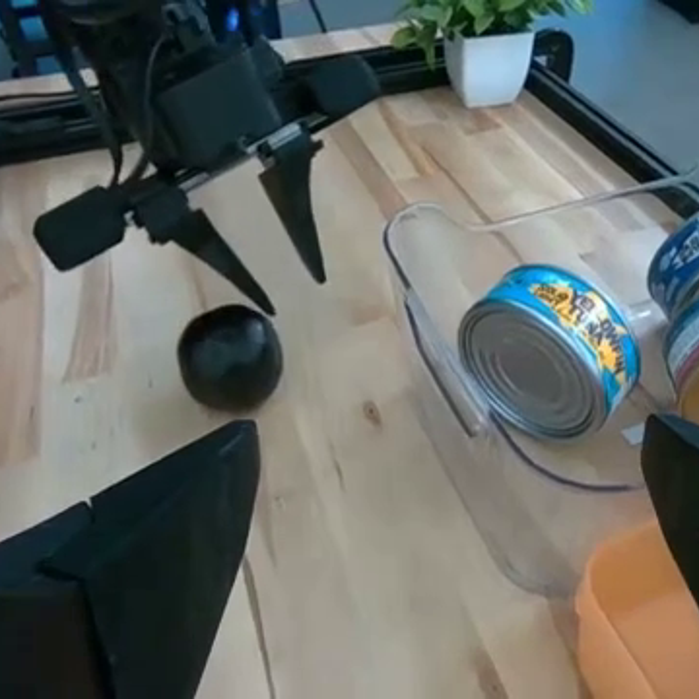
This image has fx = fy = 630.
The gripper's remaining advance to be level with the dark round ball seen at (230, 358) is 20 cm.
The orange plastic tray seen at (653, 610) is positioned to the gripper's right.
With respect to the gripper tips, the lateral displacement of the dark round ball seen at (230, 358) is 10 cm left.
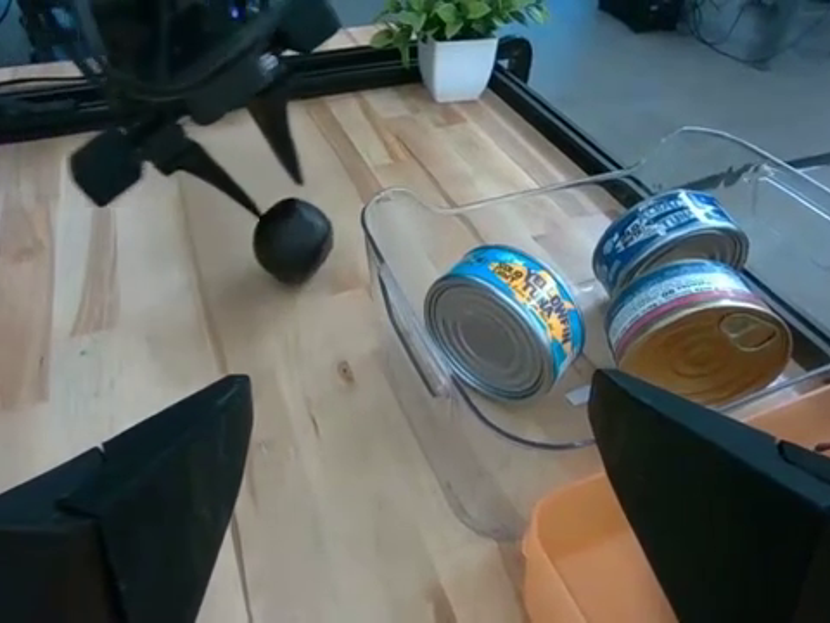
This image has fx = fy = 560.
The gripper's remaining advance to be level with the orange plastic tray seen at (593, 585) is 10 cm.
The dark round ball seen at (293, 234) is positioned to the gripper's left.
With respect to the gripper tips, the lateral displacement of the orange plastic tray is 9 cm right.
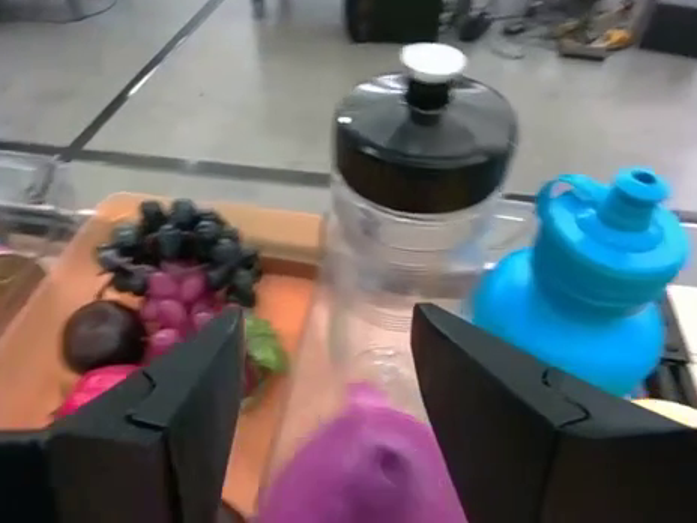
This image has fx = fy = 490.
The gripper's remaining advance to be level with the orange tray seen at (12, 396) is 15 cm.
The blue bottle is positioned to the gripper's right.
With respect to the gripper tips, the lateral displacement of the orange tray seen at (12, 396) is 18 cm left.
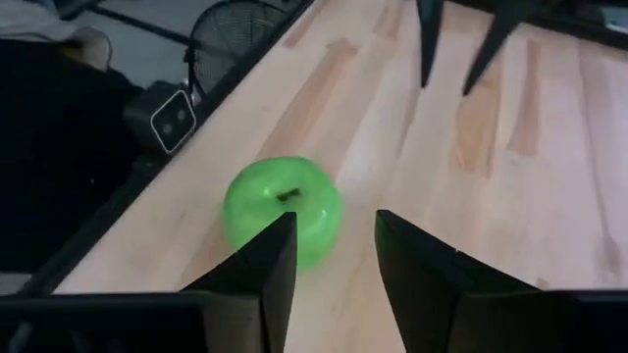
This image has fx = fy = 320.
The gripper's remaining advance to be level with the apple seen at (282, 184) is 9 cm.
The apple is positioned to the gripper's left.
